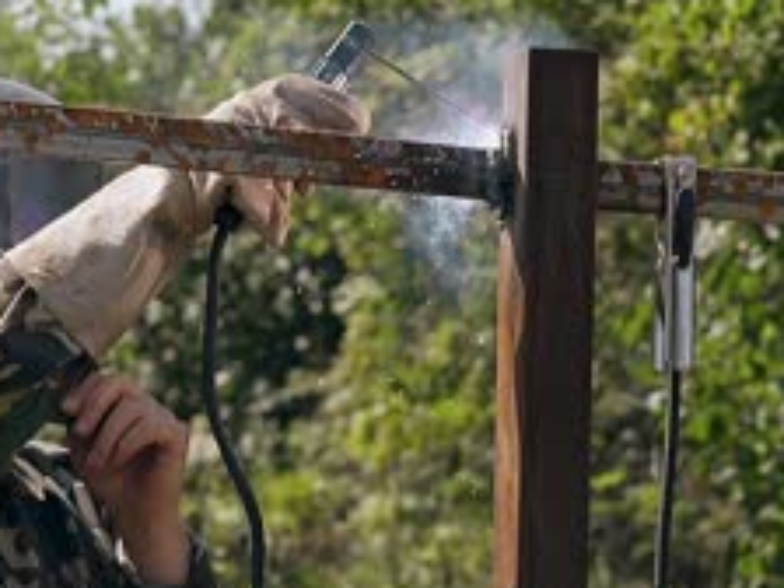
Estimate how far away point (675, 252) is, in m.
5.26
